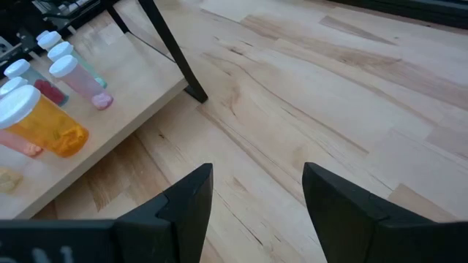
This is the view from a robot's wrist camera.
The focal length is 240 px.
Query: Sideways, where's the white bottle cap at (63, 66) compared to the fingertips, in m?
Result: left: 0.181
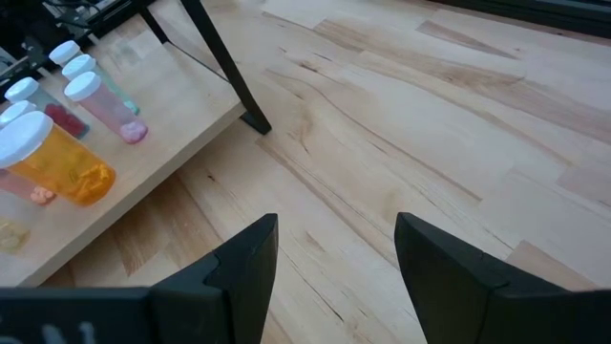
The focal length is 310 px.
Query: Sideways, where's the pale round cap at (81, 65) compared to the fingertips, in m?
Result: left: 0.199
